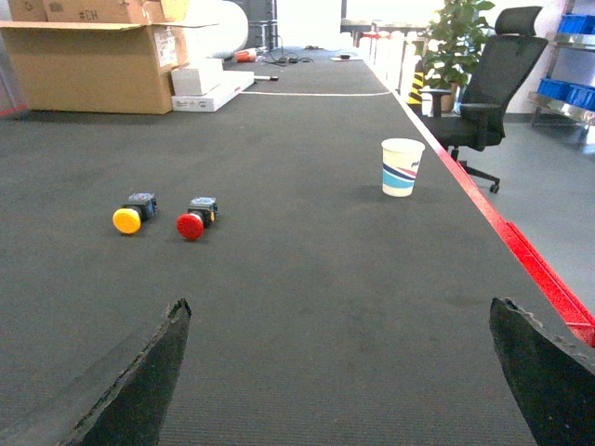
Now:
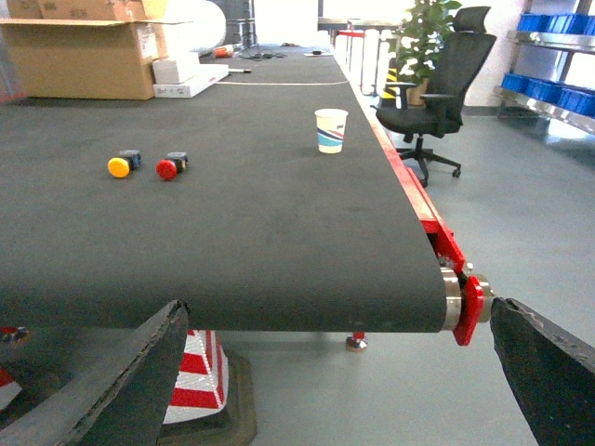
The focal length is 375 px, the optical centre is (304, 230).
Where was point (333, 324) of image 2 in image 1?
out of view
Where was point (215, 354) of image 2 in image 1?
hidden
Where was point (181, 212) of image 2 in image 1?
[214, 302]
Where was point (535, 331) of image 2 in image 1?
on the gripper
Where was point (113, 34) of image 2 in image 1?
[127, 39]
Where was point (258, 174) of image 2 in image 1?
[312, 230]
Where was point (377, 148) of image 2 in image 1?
[457, 188]
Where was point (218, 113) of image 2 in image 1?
[247, 134]
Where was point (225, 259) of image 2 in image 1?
[290, 411]
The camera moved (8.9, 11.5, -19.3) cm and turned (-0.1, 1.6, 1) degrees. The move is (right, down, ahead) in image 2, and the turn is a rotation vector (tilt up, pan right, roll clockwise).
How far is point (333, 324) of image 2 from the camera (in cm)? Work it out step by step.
Same point in image 1: out of view, so can't triangulate
Depth by eye: about 48.2 cm
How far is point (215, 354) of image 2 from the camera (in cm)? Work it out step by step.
Same point in image 1: hidden, so can't triangulate
Depth by eye: about 106.8 cm
